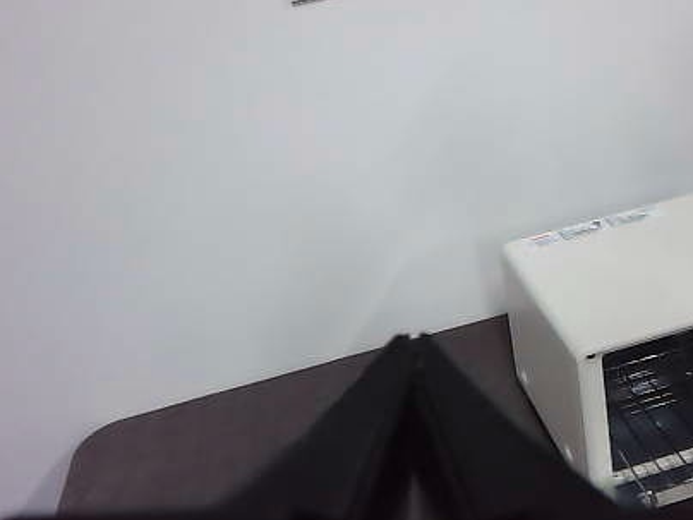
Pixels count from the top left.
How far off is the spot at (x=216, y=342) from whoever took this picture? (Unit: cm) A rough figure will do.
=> 102
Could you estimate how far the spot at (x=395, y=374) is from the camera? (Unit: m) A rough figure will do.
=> 0.11
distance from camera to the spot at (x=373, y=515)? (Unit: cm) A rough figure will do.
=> 9
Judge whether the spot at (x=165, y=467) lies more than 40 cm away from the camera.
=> yes
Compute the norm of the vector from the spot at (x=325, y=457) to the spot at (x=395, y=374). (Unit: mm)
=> 25
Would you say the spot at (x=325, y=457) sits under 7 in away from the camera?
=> yes
